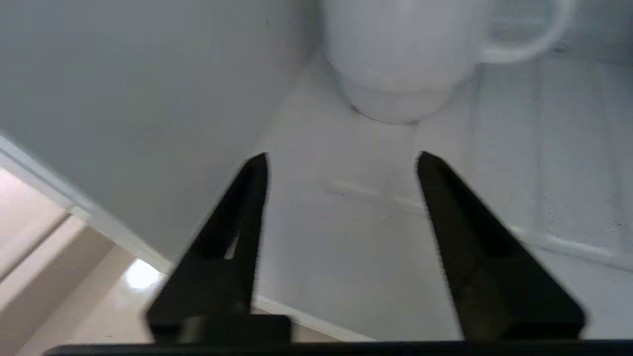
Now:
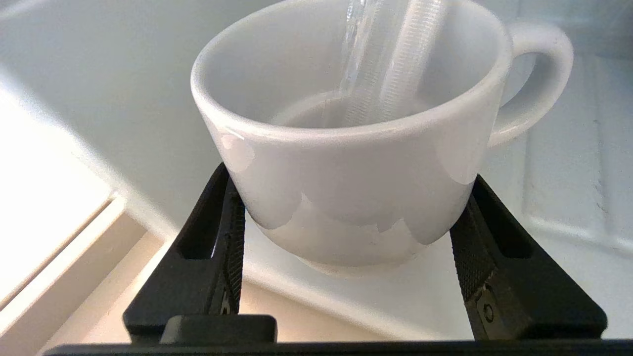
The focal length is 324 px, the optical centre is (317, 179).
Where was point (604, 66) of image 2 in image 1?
[605, 73]
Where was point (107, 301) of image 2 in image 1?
[70, 326]
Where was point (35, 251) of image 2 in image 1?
out of view
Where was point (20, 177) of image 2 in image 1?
out of view
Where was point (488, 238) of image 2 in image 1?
on the gripper
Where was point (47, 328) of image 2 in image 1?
out of view
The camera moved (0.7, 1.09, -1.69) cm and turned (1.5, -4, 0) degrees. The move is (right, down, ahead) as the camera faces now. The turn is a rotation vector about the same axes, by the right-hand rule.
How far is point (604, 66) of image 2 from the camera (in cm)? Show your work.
Match in image 1: (605, 73)
Lens distortion: small
Without the rotation = (605, 73) rotated by (-1.5, 4, 0) degrees = (645, 75)
Shift in x = 645 - 604 = 41 px
Pixels from centre = 645 - 317 = 328 px
Depth = (focal length * move right - pixels from centre * move ahead) / shift = (324 * 0.7 - 328 * (-1.69)) / 41 = (226.8 - (-554.32)) / 41 = 781.12 / 41 = 19.1 cm
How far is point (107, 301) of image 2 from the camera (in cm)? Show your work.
Match in image 1: (70, 326)
Lens distortion: small
Without the rotation = (70, 326) rotated by (-1.5, 4, 0) degrees = (101, 329)
Shift in y = 329 - 301 = 28 px
Pixels from centre = 329 - 179 = 150 px
Depth = (focal length * move down - pixels from centre * move ahead) / shift = (324 * 1.09 - 150 * (-1.69)) / 28 = (353.16 - (-253.5)) / 28 = 606.66 / 28 = 21.7 cm
